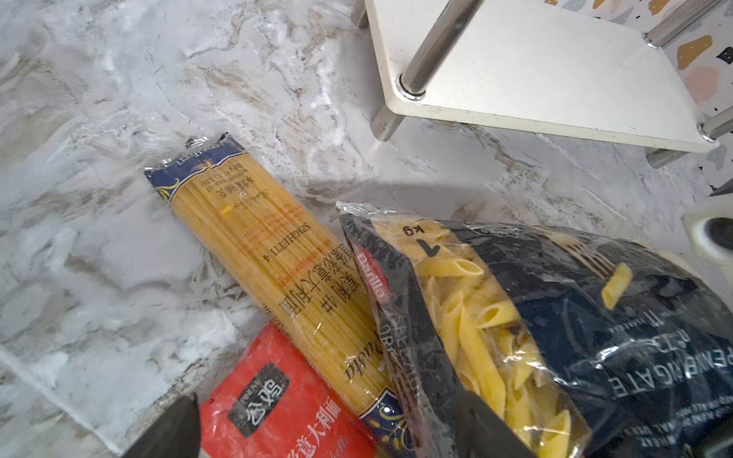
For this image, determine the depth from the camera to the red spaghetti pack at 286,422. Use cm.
21
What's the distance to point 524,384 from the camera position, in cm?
17
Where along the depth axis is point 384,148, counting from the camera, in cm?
37
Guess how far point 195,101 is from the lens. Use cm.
30
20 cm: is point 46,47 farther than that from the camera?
yes
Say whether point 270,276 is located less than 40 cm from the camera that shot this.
yes
